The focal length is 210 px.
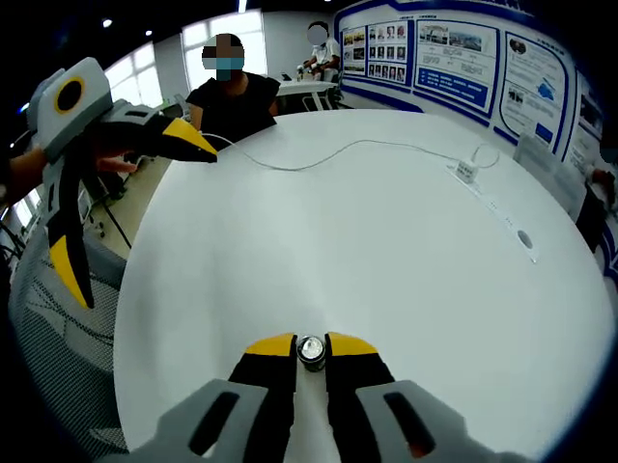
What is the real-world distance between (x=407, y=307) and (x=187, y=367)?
0.20 m

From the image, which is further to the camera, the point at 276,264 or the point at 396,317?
the point at 276,264

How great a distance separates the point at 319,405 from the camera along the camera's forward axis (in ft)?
0.36

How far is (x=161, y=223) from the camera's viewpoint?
250 millimetres

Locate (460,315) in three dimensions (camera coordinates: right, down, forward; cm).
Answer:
(13.9, 7.3, 14.5)

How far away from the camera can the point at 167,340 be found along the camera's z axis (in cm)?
13.7

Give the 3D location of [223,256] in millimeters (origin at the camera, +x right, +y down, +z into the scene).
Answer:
(-96, 19, 205)

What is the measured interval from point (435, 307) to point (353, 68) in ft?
14.12

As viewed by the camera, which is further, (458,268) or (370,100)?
(370,100)

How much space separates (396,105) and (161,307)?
130.45 inches

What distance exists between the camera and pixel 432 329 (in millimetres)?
141

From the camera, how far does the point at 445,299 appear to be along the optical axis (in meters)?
0.16

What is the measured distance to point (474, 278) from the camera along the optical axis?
0.555 ft

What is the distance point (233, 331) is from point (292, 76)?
4655 millimetres

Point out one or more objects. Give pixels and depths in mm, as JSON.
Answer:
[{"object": "metal pin", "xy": [309, 350], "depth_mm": 90}]

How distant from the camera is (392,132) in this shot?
461 mm

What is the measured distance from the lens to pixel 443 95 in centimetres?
151.7

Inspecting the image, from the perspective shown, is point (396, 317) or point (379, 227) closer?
point (396, 317)
